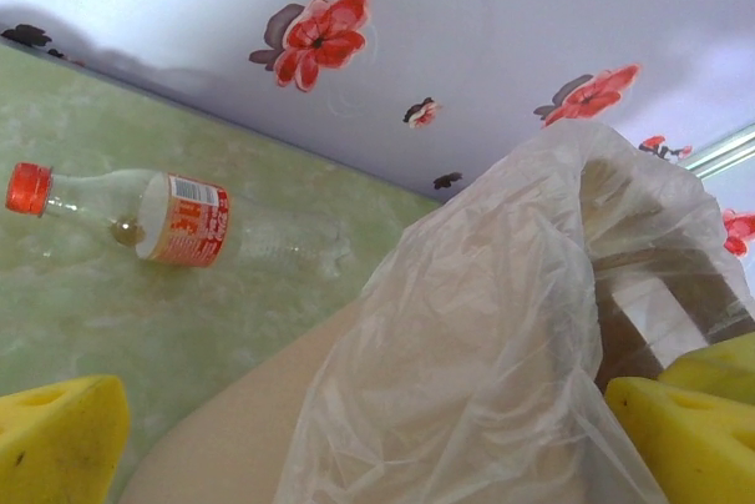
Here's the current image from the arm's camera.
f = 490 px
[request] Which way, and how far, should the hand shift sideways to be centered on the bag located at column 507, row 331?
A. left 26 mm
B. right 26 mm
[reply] B
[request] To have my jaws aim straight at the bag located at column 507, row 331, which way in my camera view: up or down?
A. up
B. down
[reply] A
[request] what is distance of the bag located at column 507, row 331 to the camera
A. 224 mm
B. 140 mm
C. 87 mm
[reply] C
